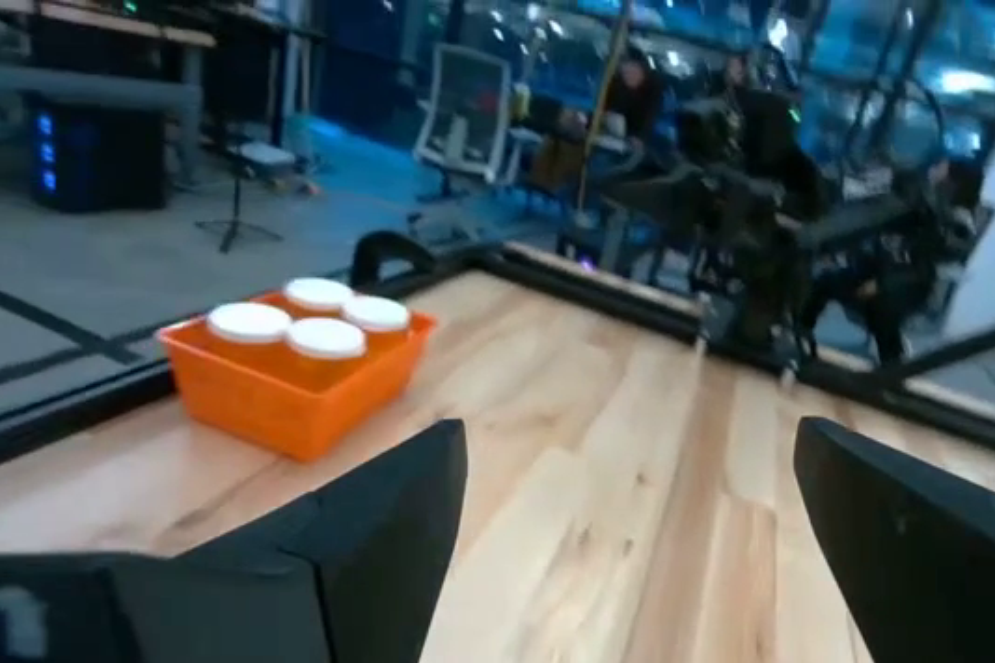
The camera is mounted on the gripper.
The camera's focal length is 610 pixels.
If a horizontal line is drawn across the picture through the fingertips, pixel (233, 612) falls below it.
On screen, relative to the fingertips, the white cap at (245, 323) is higher.
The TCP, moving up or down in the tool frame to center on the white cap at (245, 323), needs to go 6 cm down.
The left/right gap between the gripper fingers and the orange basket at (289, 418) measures 18 cm left.
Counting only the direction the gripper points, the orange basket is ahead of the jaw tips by 22 cm.
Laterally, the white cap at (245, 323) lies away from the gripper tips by 21 cm left.
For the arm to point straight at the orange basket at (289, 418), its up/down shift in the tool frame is 11 cm down.
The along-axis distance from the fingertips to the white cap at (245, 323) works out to 25 cm.
